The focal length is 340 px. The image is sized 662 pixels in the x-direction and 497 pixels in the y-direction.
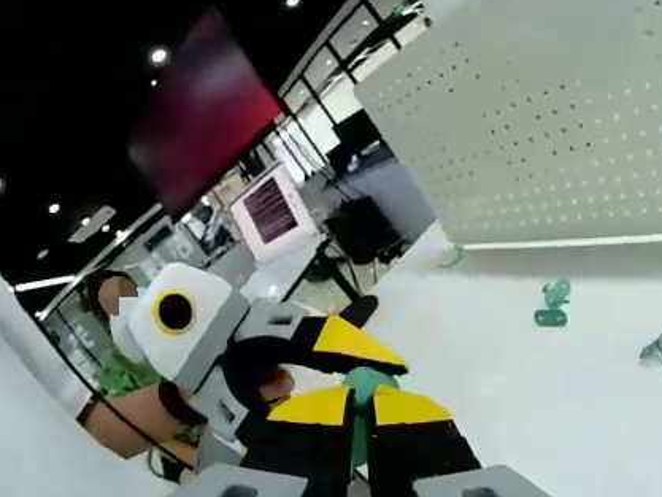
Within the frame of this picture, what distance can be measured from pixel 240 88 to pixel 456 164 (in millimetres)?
510

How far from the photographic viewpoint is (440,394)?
0.372 metres

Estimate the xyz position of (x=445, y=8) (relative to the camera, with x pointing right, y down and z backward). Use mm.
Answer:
(884, -1932, -2080)

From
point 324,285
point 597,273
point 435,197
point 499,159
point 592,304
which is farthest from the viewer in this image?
point 324,285

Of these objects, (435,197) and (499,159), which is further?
(435,197)

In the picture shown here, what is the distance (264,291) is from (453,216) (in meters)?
0.523

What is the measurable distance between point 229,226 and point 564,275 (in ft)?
15.451

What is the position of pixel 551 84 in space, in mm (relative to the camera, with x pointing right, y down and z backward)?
(249, -186, -288)

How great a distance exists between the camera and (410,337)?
1.678 feet

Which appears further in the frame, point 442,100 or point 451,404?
point 442,100

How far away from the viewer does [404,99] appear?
48.5cm

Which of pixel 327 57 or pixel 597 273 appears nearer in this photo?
pixel 597 273

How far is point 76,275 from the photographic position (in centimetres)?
501.9

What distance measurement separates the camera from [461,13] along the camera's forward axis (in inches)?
12.17

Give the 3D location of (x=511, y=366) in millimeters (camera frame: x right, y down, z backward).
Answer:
(206, 140, -332)

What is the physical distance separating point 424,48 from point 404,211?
2234 millimetres

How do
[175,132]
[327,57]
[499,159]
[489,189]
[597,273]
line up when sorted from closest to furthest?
1. [597,273]
2. [499,159]
3. [489,189]
4. [175,132]
5. [327,57]

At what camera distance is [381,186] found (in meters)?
2.577

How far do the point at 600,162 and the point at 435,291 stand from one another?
357 millimetres

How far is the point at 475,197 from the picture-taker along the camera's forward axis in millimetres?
513

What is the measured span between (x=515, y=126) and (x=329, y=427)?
42.7 cm

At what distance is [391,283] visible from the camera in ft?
2.325

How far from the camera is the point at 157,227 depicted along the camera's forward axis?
18.054ft
